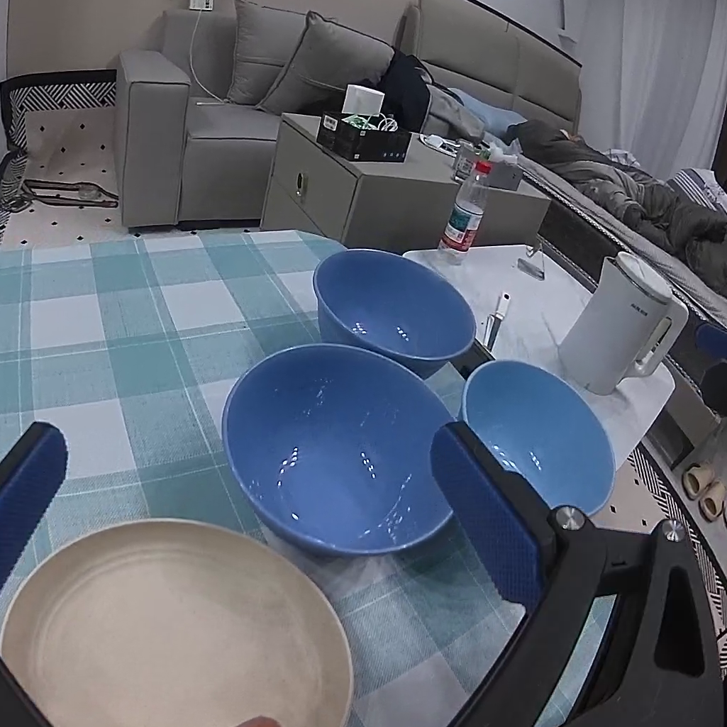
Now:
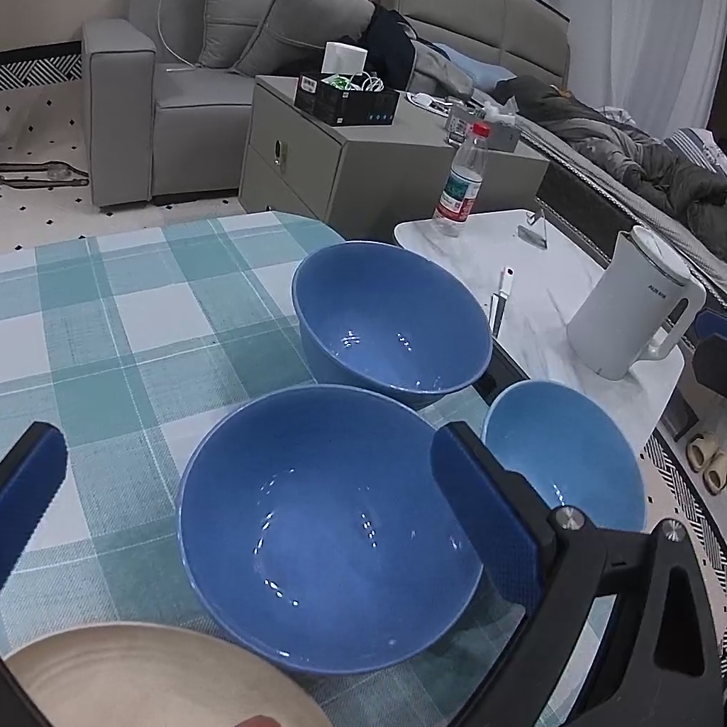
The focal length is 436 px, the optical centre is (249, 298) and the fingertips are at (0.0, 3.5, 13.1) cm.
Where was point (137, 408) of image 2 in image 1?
[180, 371]
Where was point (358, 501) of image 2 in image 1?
[361, 444]
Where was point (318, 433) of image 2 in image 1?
[331, 385]
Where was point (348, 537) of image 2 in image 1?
[353, 475]
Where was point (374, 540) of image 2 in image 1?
[374, 472]
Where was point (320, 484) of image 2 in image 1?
[331, 427]
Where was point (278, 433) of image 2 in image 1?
[297, 384]
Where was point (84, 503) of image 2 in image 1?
[132, 441]
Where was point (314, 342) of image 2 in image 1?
[330, 318]
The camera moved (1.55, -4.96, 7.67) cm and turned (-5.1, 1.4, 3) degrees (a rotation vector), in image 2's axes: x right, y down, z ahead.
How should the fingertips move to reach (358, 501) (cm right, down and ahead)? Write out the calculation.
Match in image 1: (361, 444)
Lens distortion: too large to triangulate
Estimated depth ≈ 26.0 cm
Right of the camera ≈ 7.2 cm
Down from the camera ≈ 13.4 cm
From the fingertips = (right, down, depth) − fingertips = (7.2, 13.4, 26.0) − (0.0, 3.5, 13.1) = (7.2, 9.9, 12.9) cm
Between the fingers? no
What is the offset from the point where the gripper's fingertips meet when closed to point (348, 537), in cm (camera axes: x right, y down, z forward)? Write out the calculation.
Match in image 1: (353, 475)
Lens distortion: too large to triangulate
Estimated depth ≈ 25.0 cm
Right of the camera ≈ 6.5 cm
Down from the camera ≈ 15.7 cm
From the fingertips = (right, down, depth) − fingertips = (6.5, 15.7, 25.0) − (0.0, 3.5, 13.1) = (6.5, 12.2, 11.9) cm
Between the fingers? no
